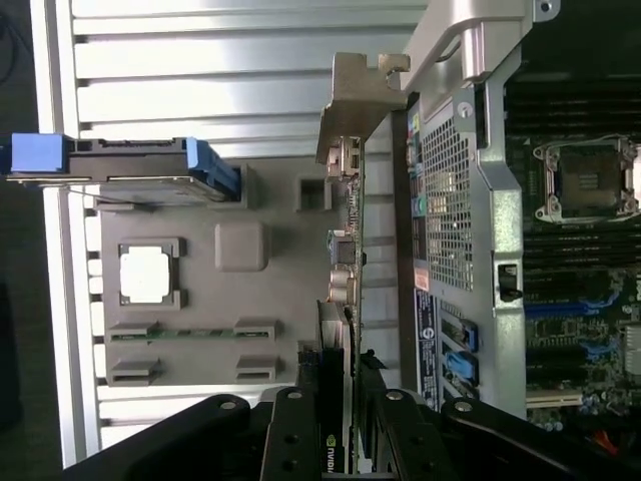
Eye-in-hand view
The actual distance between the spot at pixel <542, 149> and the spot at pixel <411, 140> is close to 0.12 metres.
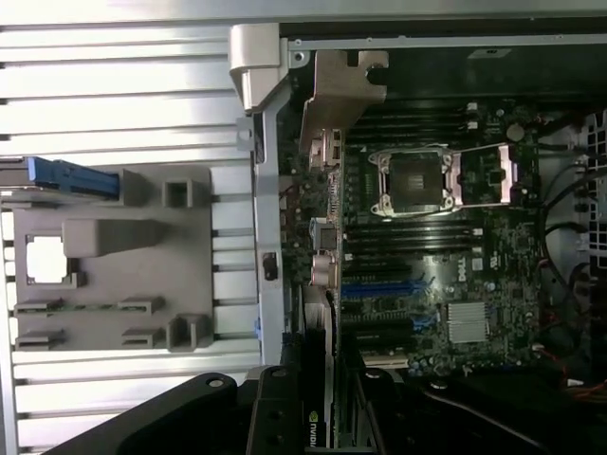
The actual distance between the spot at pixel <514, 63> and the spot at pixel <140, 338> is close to 0.45 metres.
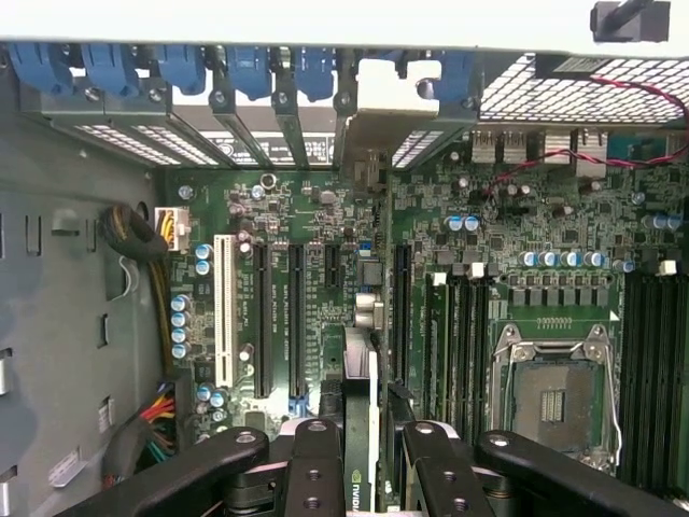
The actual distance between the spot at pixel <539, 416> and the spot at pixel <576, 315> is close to 0.07 metres.
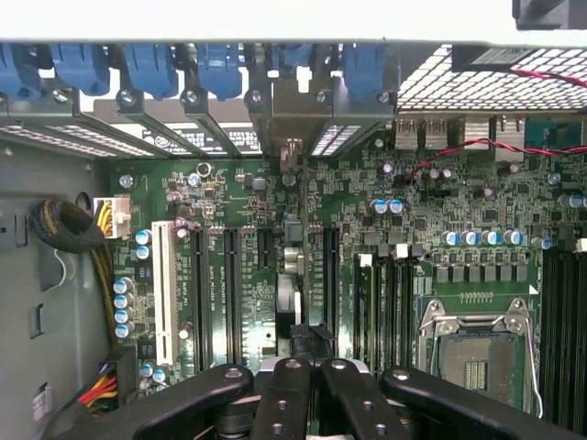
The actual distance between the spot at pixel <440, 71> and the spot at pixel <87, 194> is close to 0.19 metres.
